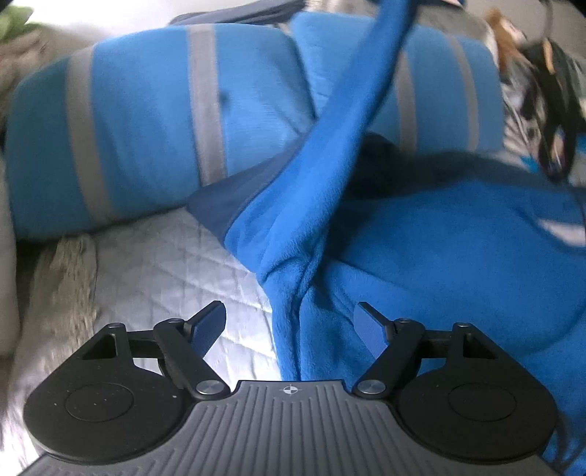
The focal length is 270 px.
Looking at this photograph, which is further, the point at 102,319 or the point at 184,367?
the point at 102,319

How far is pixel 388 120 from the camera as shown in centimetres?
45.8

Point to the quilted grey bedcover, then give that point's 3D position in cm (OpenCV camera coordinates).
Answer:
(175, 264), at (-14.4, 2.2, 32.3)

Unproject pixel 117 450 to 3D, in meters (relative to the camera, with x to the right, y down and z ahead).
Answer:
(-0.034, 0.040, 0.034)

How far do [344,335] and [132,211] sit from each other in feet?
1.21

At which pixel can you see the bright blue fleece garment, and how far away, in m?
(421, 256), 0.282 m

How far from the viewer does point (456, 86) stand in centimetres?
46.6

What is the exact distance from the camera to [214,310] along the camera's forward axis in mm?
122

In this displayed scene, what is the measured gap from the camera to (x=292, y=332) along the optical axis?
203 millimetres

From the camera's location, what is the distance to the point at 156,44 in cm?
30.1

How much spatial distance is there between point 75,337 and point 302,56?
1.787 ft

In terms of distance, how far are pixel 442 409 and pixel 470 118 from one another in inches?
27.47

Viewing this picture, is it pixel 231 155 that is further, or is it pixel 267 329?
pixel 231 155

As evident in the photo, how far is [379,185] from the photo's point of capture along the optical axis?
404mm

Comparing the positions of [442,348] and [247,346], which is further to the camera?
[247,346]

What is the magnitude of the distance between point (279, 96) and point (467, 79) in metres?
0.48

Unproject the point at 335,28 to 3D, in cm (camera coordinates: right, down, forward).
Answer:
(8.5, -41.1, 38.8)

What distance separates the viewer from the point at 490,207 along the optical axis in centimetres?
35.7

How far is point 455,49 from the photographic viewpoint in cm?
44.6
